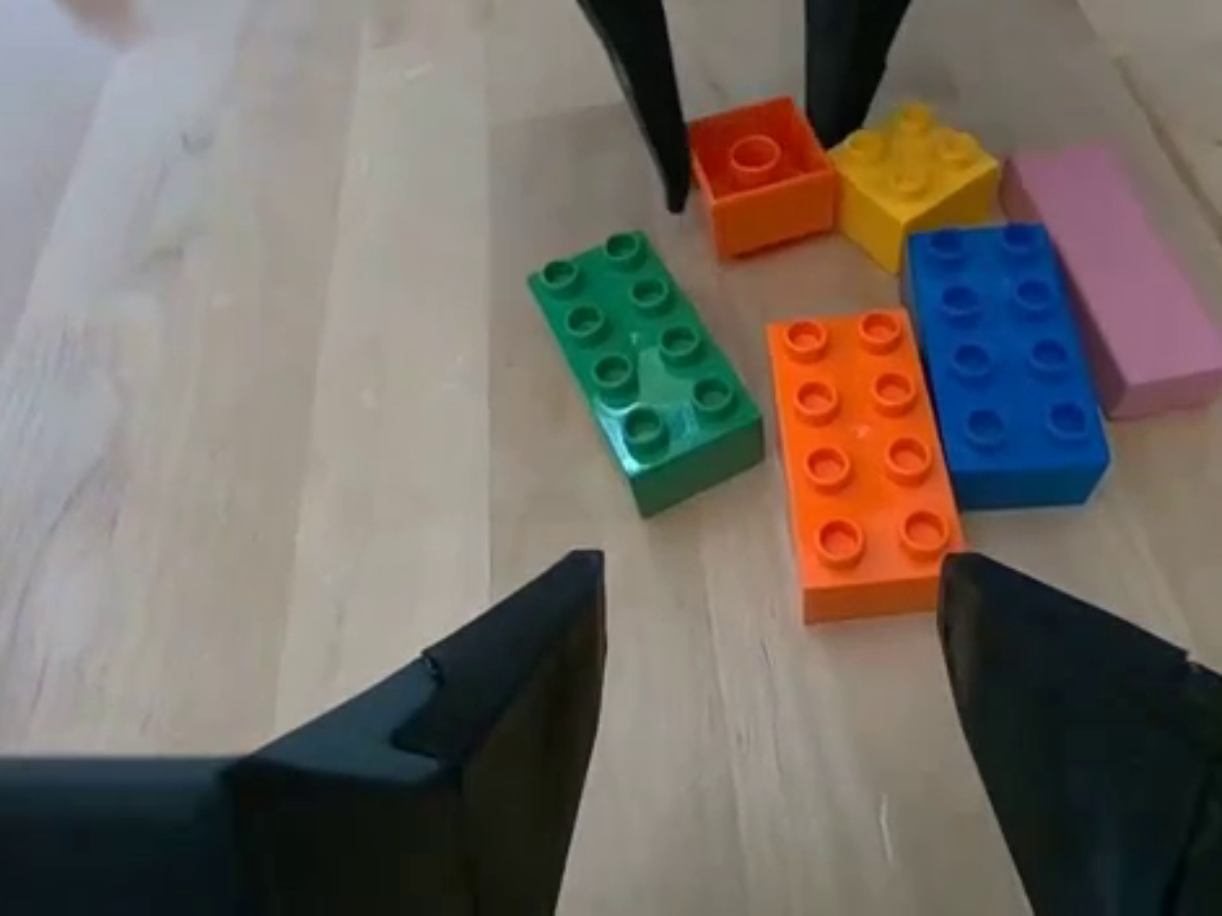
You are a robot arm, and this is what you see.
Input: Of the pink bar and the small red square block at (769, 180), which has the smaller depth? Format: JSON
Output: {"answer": "pink bar"}
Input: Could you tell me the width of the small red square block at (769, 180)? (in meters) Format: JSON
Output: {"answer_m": 0.032}
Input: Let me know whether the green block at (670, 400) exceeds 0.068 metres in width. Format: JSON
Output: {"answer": false}
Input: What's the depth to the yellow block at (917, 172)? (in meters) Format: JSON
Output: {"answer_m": 0.204}
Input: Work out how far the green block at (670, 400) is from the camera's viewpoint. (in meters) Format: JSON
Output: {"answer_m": 0.182}
